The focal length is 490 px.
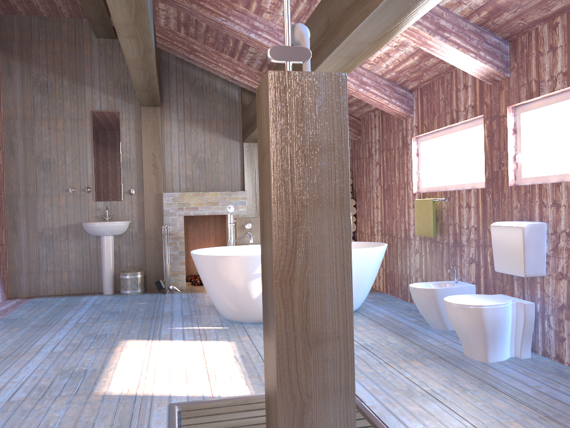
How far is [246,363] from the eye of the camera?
3.36 meters

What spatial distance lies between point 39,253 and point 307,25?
482cm

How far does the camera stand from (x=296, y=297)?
5.07ft

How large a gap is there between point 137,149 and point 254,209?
5.85 ft

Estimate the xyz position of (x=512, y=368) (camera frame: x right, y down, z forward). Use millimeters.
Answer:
(1441, 973, 3120)

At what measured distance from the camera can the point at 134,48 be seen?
4.26 m

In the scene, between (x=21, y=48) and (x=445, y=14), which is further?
(x=21, y=48)

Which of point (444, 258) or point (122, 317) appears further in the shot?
point (122, 317)

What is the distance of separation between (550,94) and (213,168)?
15.0 ft

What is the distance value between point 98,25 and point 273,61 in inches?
204

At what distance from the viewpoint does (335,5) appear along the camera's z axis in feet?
9.54

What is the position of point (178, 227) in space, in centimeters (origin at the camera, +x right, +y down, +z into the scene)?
(-142, 17, 660)

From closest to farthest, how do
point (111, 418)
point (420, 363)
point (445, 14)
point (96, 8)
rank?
point (111, 418) < point (420, 363) < point (445, 14) < point (96, 8)

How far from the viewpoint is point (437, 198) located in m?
4.51

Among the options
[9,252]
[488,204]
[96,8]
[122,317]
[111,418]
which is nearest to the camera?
[111,418]

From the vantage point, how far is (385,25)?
255 cm

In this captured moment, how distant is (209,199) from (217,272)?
247cm

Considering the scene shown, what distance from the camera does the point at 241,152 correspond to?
6.99 meters

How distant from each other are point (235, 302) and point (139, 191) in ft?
9.70

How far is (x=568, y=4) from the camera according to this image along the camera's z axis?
9.74 feet

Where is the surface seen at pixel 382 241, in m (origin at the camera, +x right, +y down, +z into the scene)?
(1.18, 0.33, 5.99)

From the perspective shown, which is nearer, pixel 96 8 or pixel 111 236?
pixel 96 8

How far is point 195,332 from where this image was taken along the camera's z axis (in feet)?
14.0
